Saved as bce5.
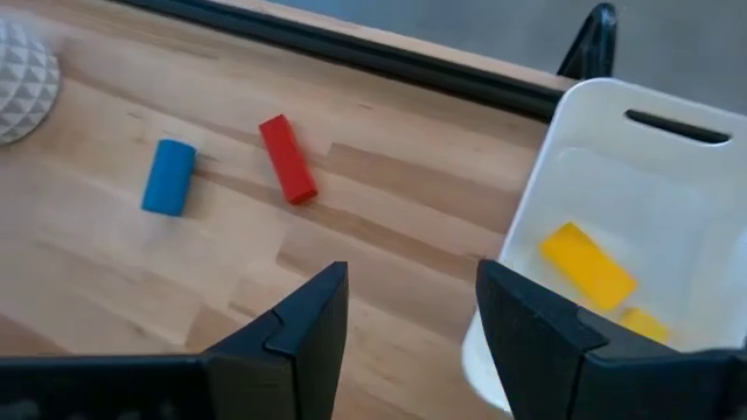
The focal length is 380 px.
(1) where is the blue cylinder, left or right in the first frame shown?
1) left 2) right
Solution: 1) left
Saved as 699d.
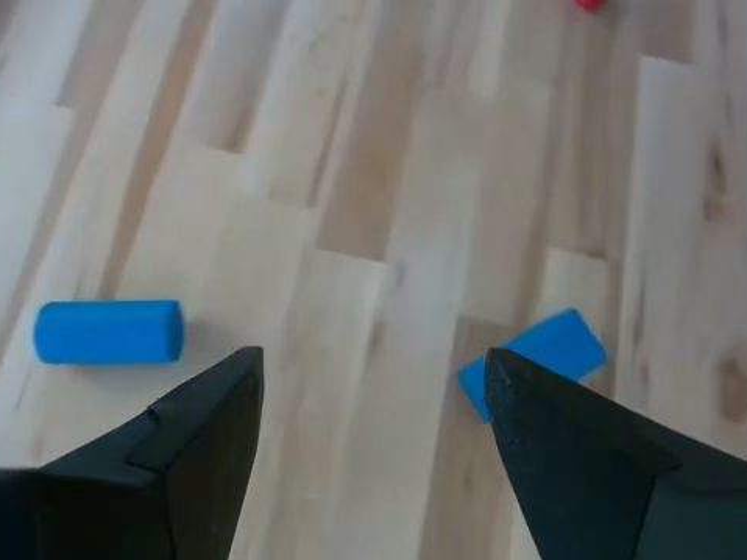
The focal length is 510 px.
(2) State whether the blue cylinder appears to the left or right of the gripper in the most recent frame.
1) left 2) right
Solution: 1) left
